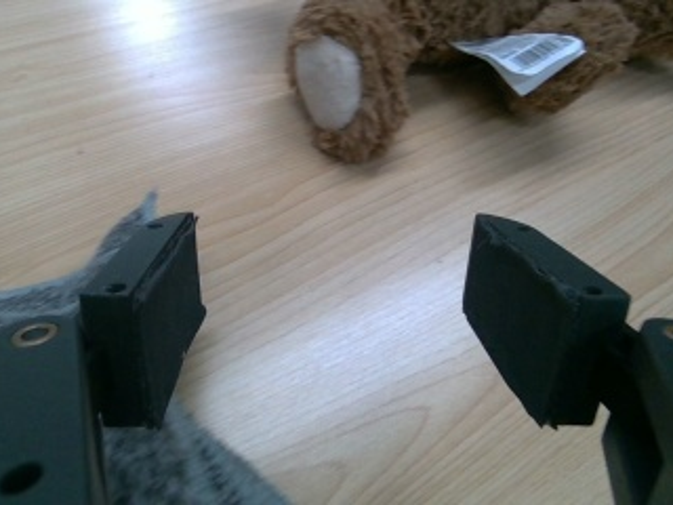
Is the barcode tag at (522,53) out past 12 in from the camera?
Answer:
no
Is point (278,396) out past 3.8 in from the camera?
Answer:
yes
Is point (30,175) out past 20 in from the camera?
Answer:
no
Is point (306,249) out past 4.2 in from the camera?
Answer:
yes
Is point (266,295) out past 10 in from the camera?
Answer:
no
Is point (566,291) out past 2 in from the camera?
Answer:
yes
